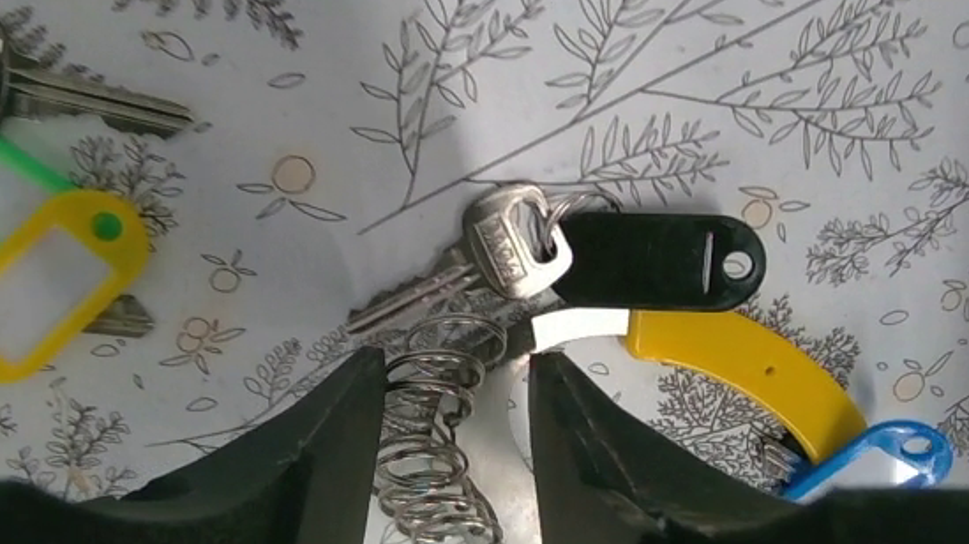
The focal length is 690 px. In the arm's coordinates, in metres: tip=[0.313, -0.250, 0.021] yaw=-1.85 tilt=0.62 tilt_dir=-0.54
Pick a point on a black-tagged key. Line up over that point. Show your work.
Black-tagged key: pixel (639, 262)
Spot straight below the gripper: (444, 345)
Gap right in the image ≈ 0.043 m
Gap up in the image ≈ 0.021 m
Image right, in the arm's axes = (cos(yaw), sin(yaw)) = (cos(-1.85), sin(-1.85)) = (-0.276, -0.961)
Image up, in the arm's axes = (-sin(yaw), cos(yaw)) = (0.961, -0.276)
Move = gap right * image right + gap up * image up = 0.043 * (-0.276, -0.961) + 0.021 * (0.961, -0.276) = (0.008, -0.047) m
Target = tip + move = (0.313, -0.250) + (0.008, -0.047) = (0.321, -0.297) m
Distance to move = sqrt(0.008^2 + (-0.047)^2) = 0.048 m
Lined up already (within 0.02 m)? 0.048 >= 0.02, so no
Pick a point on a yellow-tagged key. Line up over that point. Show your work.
Yellow-tagged key: pixel (60, 269)
Spot straight below the gripper: (444, 345)
Gap right in the image ≈ -0.077 m
Gap up in the image ≈ 0.024 m
Image right, in the arm's axes = (cos(yaw), sin(yaw)) = (cos(-1.85), sin(-1.85)) = (-0.276, -0.961)
Image up, in the arm's axes = (-sin(yaw), cos(yaw)) = (0.961, -0.276)
Move = gap right * image right + gap up * image up = -0.077 * (-0.276, -0.961) + 0.024 * (0.961, -0.276) = (0.044, 0.067) m
Target = tip + move = (0.313, -0.250) + (0.044, 0.067) = (0.357, -0.183) m
Distance to move = sqrt(0.044^2 + 0.067^2) = 0.080 m
Lined up already (within 0.02 m)? 0.080 >= 0.02, so no
